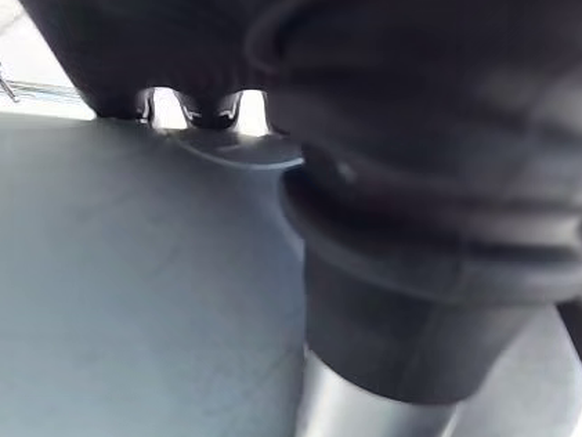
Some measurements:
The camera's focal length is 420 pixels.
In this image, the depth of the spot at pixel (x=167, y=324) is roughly 3.1 inches.
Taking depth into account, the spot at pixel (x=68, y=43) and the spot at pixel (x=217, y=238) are 1.5 inches apart.
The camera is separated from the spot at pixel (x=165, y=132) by 3.5 inches.
